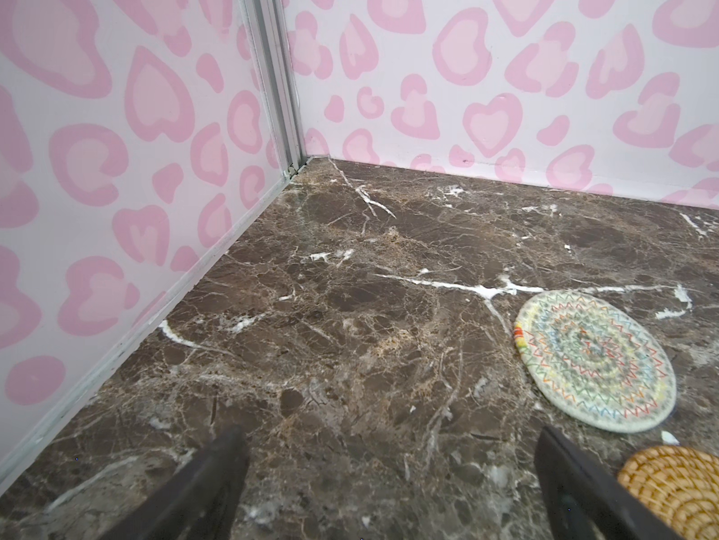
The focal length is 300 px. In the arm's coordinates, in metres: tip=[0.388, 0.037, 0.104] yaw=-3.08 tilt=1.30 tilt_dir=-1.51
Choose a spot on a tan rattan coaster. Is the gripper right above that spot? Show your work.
Tan rattan coaster: pixel (700, 493)
Going straight down, the gripper lands at: (383, 519)
Offset right in the picture ≈ 0.173 m
Offset up in the picture ≈ 0.007 m
Picture right, in the arm's axes = (cos(yaw), sin(yaw)) = (cos(-3.08), sin(-3.08)) = (-0.998, -0.062)
Picture up, in the arm's axes = (-sin(yaw), cos(yaw)) = (0.062, -0.998)
Move = offset right × picture right + offset up × picture up = 0.173 × (-0.998, -0.062) + 0.007 × (0.062, -0.998) = (-0.172, -0.018) m
Goal = tip + move = (0.388, 0.037) + (-0.172, -0.018) = (0.216, 0.019) m
Distance to move = √((-0.172)² + (-0.018)²) = 0.173 m
Lined up (within 0.02 m)? 0.173 ≥ 0.02, so no
